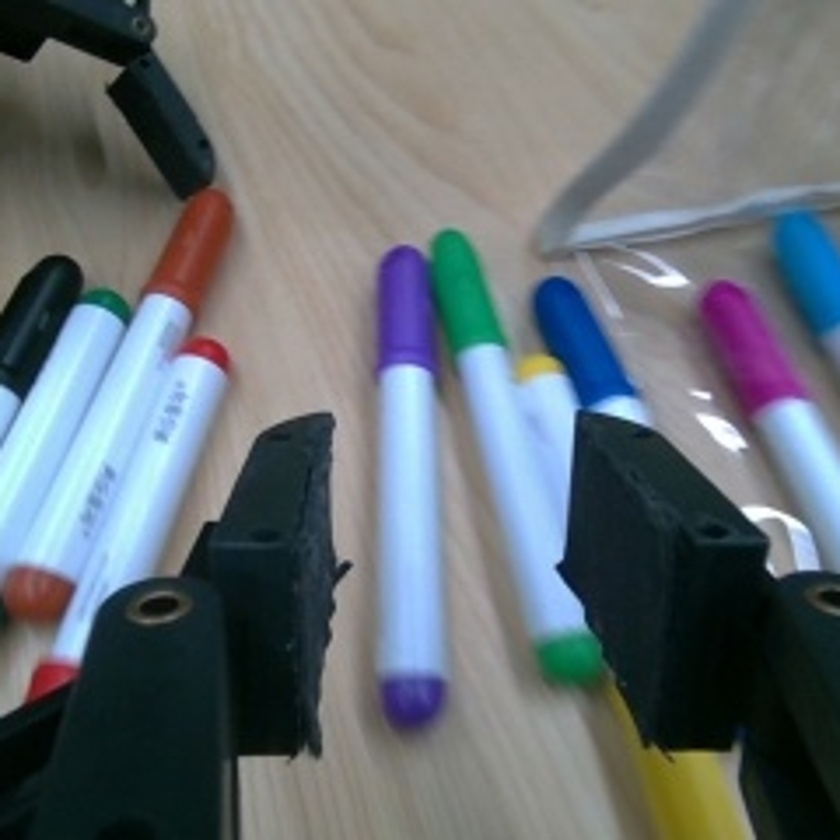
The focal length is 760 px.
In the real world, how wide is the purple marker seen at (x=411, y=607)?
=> 1.4 centimeters
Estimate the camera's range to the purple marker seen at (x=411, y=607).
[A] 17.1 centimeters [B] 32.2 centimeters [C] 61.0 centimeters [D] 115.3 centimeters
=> [A] 17.1 centimeters
